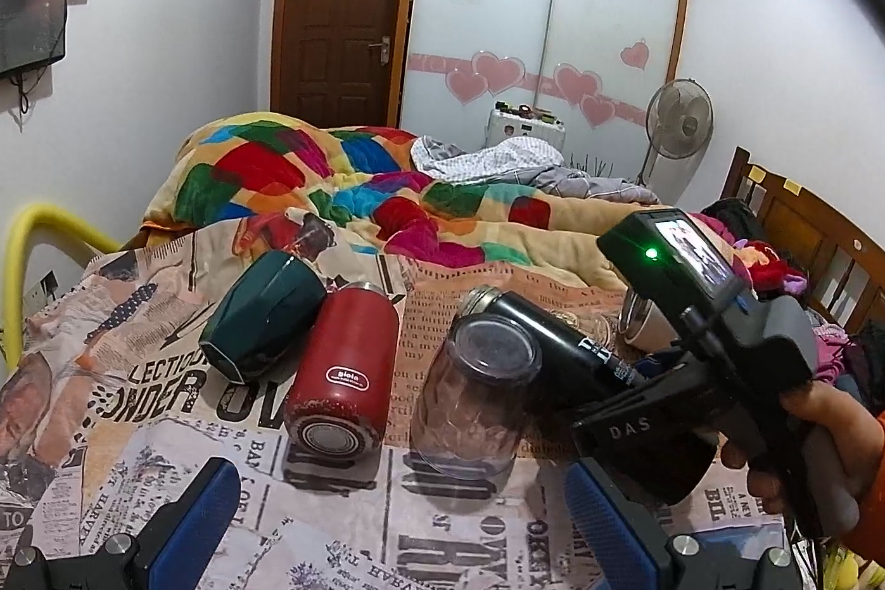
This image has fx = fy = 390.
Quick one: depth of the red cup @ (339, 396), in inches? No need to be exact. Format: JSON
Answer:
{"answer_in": 8}
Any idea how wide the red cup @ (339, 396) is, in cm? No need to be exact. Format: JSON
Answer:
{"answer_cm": 6}
